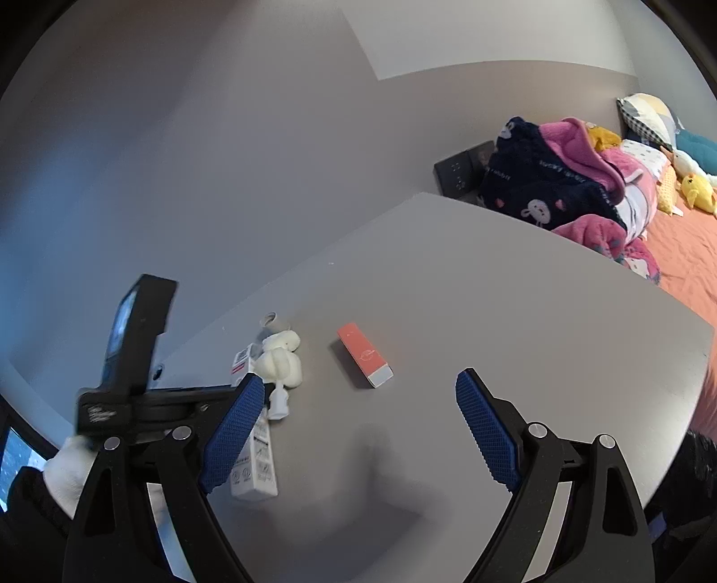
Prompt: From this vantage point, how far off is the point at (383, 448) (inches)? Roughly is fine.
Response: It's about 7 in away.

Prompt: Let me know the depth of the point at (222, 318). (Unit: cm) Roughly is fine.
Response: Its depth is about 41 cm.

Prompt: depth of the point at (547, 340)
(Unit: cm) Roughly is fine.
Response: Somewhere near 17 cm.

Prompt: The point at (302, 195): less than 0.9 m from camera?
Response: Yes

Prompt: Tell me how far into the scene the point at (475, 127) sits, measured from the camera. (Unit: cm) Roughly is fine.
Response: It's 43 cm away.

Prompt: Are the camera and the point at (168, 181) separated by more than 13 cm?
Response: Yes

